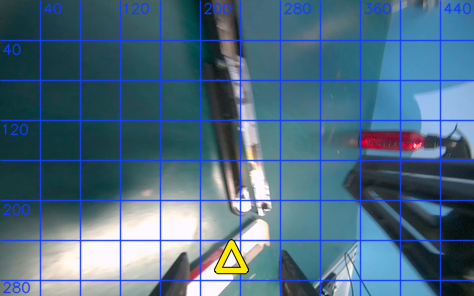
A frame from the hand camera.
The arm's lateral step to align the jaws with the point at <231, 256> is 0.2cm to the left.
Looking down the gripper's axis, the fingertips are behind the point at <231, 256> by 6.3cm.
